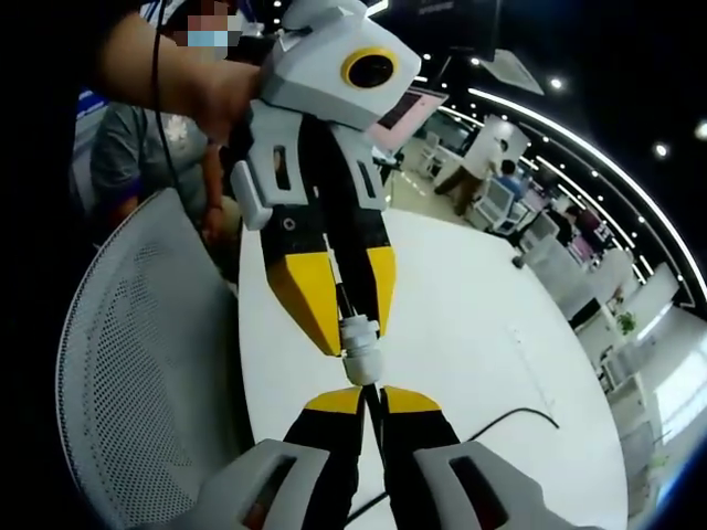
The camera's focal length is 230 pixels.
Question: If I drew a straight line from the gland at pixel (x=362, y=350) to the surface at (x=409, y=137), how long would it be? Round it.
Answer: Approx. 0.6 metres

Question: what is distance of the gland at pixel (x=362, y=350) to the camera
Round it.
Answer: Approx. 0.1 metres

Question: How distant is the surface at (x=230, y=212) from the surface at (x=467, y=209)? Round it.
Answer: Approx. 3.3 metres

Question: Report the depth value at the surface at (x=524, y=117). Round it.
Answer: Approx. 3.3 metres

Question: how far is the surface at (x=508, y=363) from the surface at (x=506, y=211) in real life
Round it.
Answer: Approx. 2.5 metres

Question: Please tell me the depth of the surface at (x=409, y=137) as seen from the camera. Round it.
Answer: Approx. 0.5 metres

